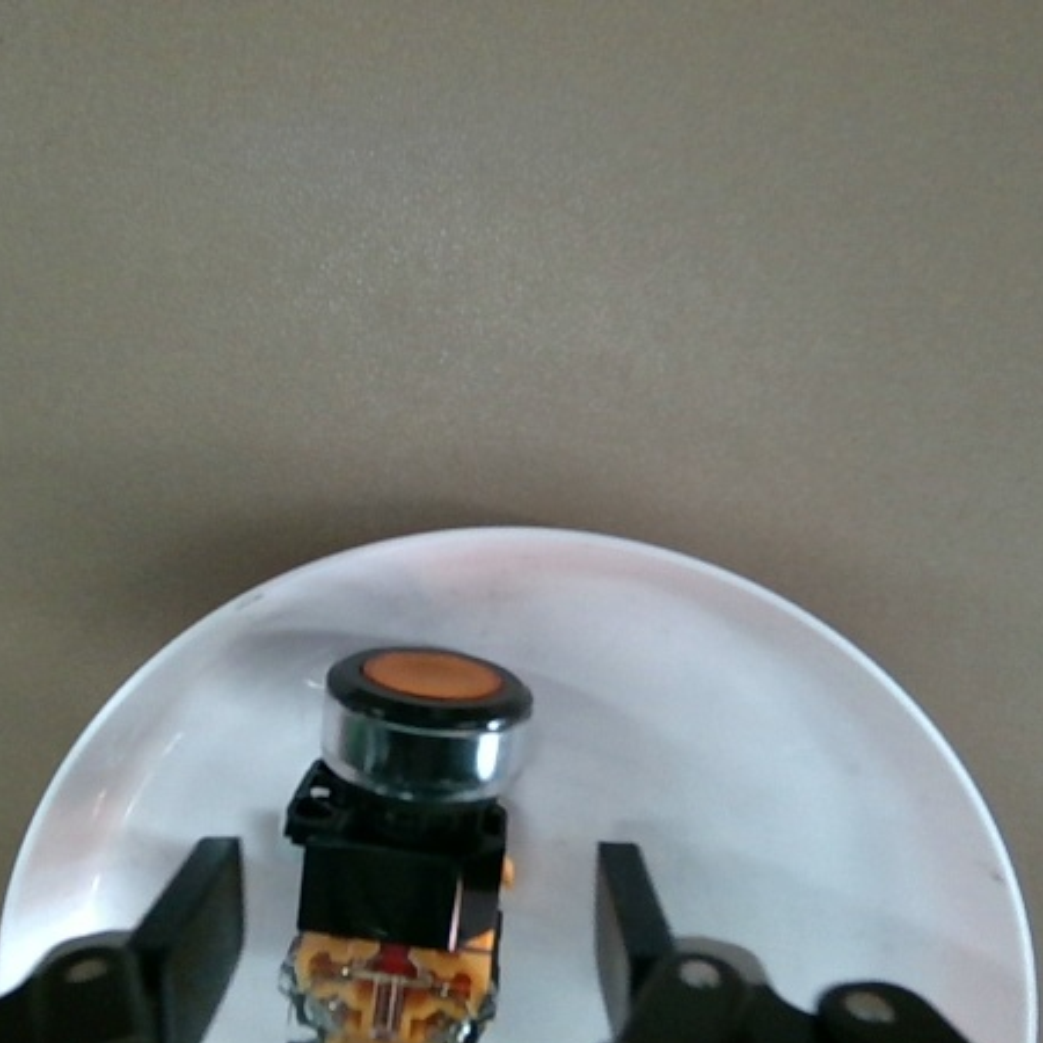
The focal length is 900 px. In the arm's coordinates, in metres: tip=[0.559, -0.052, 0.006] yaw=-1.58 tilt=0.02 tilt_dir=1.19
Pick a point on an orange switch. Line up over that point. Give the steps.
Orange switch: at (406, 870)
Where the gripper would land: (424, 886)
Offset right in the picture: about -0.001 m
Offset up in the picture: about 0.014 m
Picture right, in the arm's axes = (cos(yaw), sin(yaw)) = (cos(-1.58), sin(-1.58)) = (-0.009, -1.000)
Picture up, in the arm's axes = (-sin(yaw), cos(yaw)) = (1.000, -0.009)
Move = offset right * picture right + offset up * picture up = -0.001 * (-0.009, -1.000) + 0.014 * (1.000, -0.009) = (0.014, 0.001) m
Goal = tip + move = (0.559, -0.052) + (0.014, 0.001) = (0.573, -0.051) m
Length of the move = sqrt(0.014^2 + 0.001^2) = 0.014 m
Already lined up (within 0.02 m)? 0.014 < 0.02, so yes
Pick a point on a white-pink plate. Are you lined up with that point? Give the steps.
White-pink plate: at (826, 766)
Where the gripper would land: (424, 886)
Offset right in the picture: about 0.073 m
Offset up in the picture: about 0.022 m
Picture right, in the arm's axes = (cos(yaw), sin(yaw)) = (cos(-1.58), sin(-1.58)) = (-0.009, -1.000)
Picture up, in the arm's axes = (-sin(yaw), cos(yaw)) = (1.000, -0.009)
Move = offset right * picture right + offset up * picture up = 0.073 * (-0.009, -1.000) + 0.022 * (1.000, -0.009) = (0.021, -0.073) m
Goal = tip + move = (0.559, -0.052) + (0.021, -0.073) = (0.580, -0.125) m
Length of the move = sqrt(0.021^2 + (-0.073)^2) = 0.076 m
Lined up (within 0.02 m)? 0.076 >= 0.02, so no
